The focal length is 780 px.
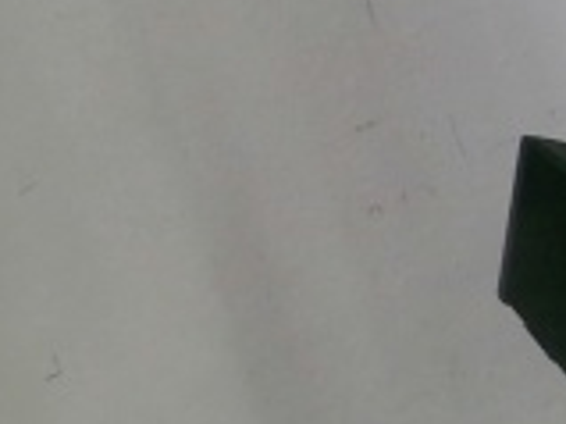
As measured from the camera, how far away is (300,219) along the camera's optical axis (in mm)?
257

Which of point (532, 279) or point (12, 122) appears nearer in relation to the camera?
point (532, 279)

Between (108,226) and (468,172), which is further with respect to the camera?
(468,172)

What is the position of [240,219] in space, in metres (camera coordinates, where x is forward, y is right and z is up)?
(0.254, -0.015, -0.002)

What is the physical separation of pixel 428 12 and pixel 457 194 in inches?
2.37

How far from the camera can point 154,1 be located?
24.0 cm

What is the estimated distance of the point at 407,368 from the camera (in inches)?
10.65

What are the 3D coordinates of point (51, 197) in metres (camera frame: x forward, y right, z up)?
(0.241, -0.074, 0.004)

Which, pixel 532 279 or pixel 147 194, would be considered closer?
pixel 532 279

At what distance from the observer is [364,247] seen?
263 mm

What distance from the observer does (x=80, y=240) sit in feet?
0.803

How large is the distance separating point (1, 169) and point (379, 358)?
13.8 cm

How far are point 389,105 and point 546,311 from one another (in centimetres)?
16.5

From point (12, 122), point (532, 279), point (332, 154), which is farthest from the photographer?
point (332, 154)

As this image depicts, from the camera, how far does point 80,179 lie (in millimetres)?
242

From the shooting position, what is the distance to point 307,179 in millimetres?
256

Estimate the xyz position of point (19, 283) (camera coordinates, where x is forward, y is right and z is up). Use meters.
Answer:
(0.243, -0.085, -0.023)

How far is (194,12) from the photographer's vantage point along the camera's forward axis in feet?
0.795

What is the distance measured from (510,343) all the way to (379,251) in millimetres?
55

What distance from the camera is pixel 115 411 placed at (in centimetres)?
25.4

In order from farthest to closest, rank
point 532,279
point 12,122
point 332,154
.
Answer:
point 332,154, point 12,122, point 532,279

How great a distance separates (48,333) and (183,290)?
0.150 feet

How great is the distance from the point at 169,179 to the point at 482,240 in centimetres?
10.6
